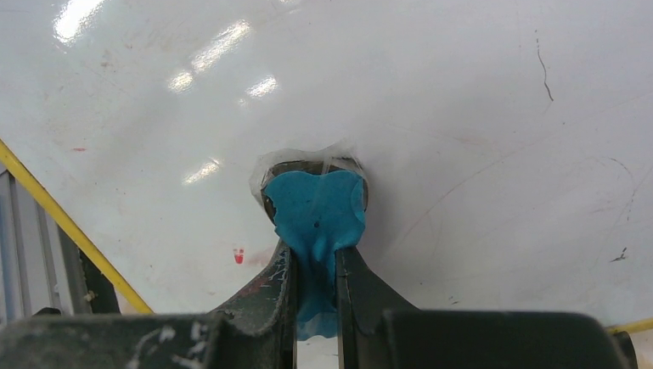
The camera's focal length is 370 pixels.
What depth would a depth sensor at the camera report for the blue eraser near (316, 209)? Measure in inches.

~4.6 in

What depth would a depth sensor at the camera report for point (627, 180)? Measure in inches.

~5.2 in

What depth would a depth sensor at the camera report for point (369, 74)? Measure in inches.

~4.9 in

What depth would a depth sensor at the camera report for point (59, 126)? Measure in inches.

~5.4 in

What depth would a depth sensor at the camera report for point (523, 154)? Measure in inches.

~5.2 in

What depth would a depth sensor at the camera report for point (93, 306)? Measure in inches.

~13.2 in

How much distance lies between the blue eraser near (316, 209) and point (523, 154), point to point? Measure in inches.

~3.1 in

